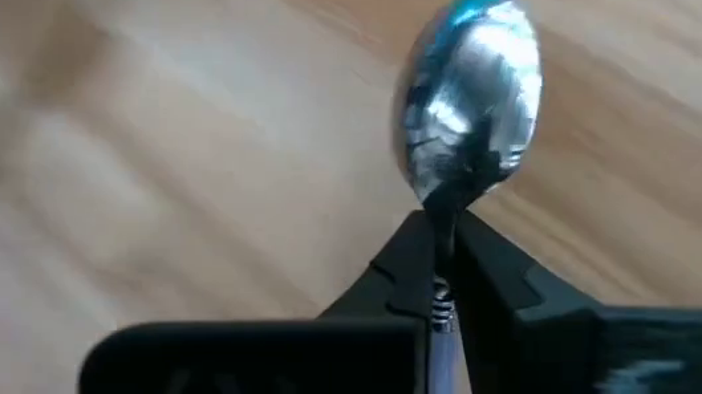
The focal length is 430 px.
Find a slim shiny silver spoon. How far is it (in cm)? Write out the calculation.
Position in the image: (474, 80)
Endpoints: (399, 147), (516, 171)
Span in pixels = sqrt((516 - 399)**2 + (171 - 147)**2) = 119 px
Real span ~ 2.7 cm
Distance from the camera = focal length * real span / span in pixels = 430 * 2.7 / 119 = 9.8 cm
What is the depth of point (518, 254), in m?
0.079
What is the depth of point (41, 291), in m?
0.172
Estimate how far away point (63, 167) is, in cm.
17.6
